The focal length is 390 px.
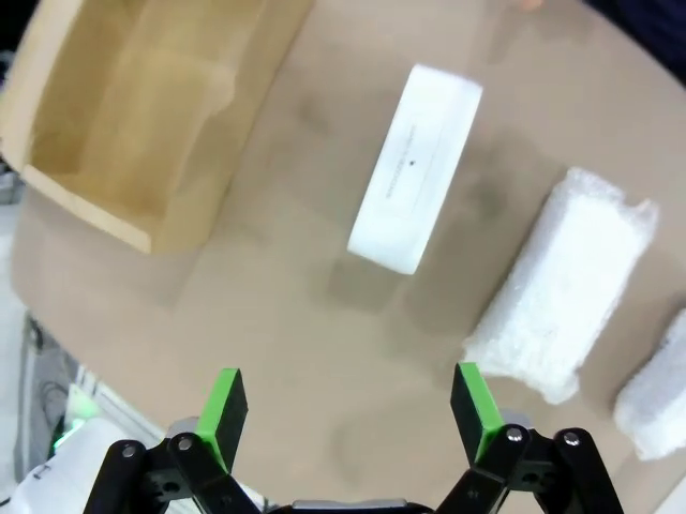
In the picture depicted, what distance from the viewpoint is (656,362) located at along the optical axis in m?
0.269

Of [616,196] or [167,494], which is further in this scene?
[616,196]

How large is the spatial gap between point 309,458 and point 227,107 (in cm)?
32.9

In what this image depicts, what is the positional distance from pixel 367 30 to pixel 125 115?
244mm

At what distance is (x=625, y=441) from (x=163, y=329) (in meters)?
0.500

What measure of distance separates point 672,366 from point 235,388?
350 mm

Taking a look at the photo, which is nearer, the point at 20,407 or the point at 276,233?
the point at 276,233

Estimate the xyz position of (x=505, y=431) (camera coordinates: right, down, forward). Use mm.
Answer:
(44, 45, 93)

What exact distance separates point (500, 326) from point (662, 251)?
0.192m

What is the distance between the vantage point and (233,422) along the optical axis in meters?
0.119

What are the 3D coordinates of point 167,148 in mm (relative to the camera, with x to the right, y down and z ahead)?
(-162, -108, 326)

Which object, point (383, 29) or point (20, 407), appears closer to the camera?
point (383, 29)

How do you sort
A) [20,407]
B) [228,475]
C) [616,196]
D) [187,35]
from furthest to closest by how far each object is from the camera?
[20,407], [187,35], [616,196], [228,475]

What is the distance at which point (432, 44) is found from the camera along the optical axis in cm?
28.1

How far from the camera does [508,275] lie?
0.995ft

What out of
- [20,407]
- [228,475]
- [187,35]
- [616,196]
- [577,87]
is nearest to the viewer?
[228,475]

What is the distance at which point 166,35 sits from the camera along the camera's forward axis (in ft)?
1.013

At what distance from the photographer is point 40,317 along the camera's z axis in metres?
0.393

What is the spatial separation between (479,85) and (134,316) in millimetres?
393

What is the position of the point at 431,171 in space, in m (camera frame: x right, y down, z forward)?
(0.054, -0.057, 0.229)

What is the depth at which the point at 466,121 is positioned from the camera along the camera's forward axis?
0.222 meters

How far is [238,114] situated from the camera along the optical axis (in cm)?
27.9

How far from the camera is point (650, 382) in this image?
261mm
